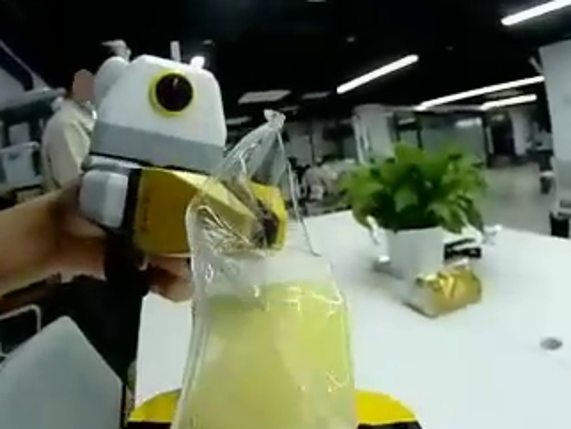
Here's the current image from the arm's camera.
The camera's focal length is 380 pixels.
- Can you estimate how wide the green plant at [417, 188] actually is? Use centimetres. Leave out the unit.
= 18.2
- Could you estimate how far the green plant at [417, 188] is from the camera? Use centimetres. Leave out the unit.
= 77.3
